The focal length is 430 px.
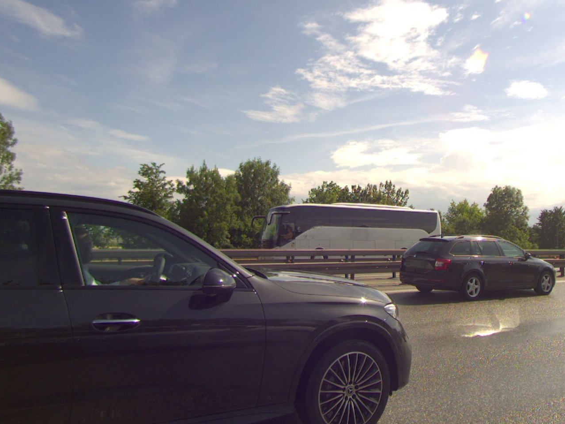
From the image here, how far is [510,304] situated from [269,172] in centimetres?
3578

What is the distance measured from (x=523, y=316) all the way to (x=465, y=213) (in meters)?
58.6

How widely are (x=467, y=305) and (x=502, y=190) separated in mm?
51606

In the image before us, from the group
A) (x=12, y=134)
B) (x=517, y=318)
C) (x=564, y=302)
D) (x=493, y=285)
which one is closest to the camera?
(x=517, y=318)

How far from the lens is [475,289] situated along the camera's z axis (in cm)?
1064

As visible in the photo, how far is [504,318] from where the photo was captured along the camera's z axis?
732cm

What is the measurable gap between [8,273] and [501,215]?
2418 inches

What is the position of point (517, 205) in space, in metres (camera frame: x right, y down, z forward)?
(31.03, -0.93, 54.36)

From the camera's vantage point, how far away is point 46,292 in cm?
370

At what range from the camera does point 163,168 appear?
44731 millimetres

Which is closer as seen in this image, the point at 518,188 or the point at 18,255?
the point at 18,255

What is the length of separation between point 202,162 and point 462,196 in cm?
4214

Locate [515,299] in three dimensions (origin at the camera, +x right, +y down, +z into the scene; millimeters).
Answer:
(5262, 1890, 9207)

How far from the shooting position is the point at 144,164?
146 ft

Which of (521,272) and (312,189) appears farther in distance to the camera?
(312,189)

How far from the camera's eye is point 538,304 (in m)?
8.62

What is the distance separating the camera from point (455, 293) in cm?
932

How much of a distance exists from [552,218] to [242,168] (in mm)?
54649

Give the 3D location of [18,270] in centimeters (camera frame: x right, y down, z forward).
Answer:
(-190, 42, 338)

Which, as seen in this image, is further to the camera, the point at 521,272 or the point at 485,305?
the point at 521,272

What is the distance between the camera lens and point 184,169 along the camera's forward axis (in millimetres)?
36845

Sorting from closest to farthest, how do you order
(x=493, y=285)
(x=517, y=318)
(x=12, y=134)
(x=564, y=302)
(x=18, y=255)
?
(x=18, y=255)
(x=517, y=318)
(x=564, y=302)
(x=493, y=285)
(x=12, y=134)

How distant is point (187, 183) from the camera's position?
37340 mm
